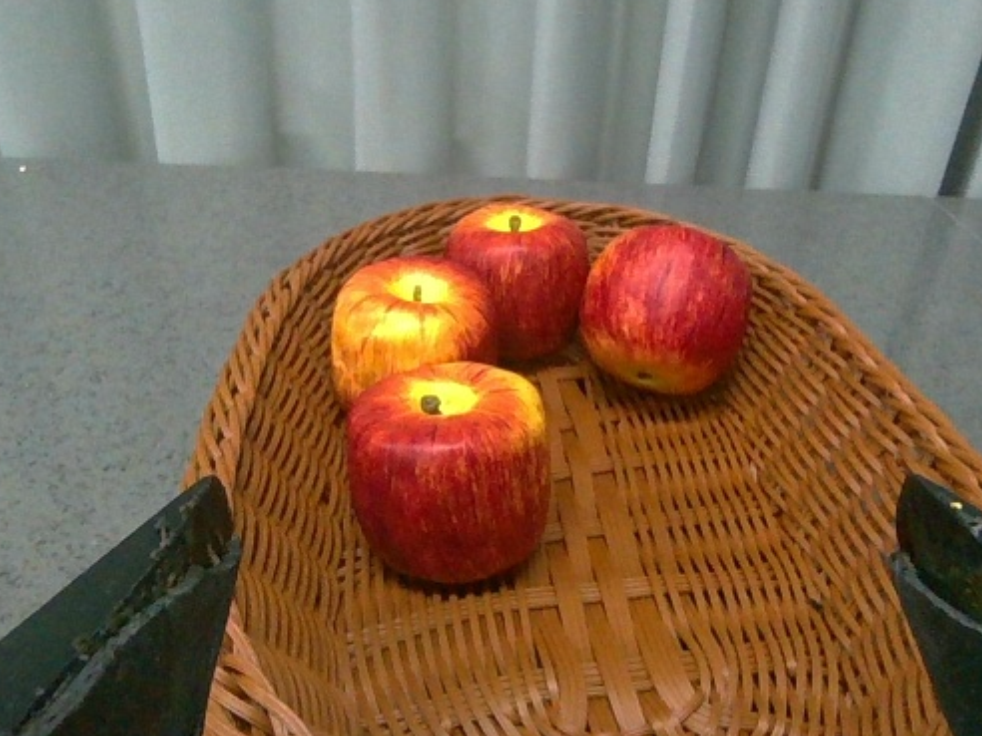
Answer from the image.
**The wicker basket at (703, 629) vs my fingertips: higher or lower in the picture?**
lower

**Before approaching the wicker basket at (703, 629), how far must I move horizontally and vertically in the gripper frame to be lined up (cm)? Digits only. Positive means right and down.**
[+6.3, +14.2]

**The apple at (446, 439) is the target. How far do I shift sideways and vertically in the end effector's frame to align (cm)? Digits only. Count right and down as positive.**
[-1.8, +8.0]

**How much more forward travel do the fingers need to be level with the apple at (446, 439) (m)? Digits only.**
0.111

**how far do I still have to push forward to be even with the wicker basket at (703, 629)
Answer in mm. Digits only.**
93

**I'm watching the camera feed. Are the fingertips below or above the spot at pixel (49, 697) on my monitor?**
above

